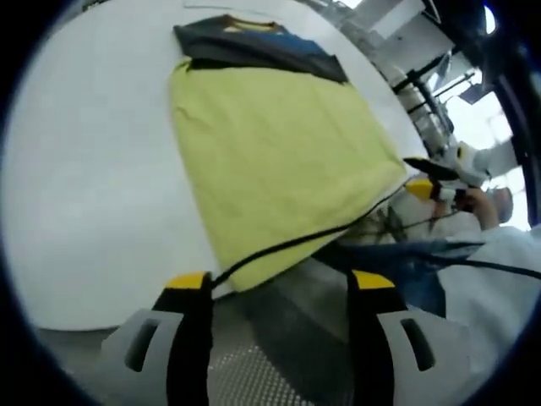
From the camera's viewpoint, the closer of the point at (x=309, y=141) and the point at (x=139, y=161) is the point at (x=139, y=161).
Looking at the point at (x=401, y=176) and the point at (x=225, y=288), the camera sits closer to the point at (x=225, y=288).
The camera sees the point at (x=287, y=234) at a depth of 15.7 cm.
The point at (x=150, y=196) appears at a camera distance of 11.5 cm.
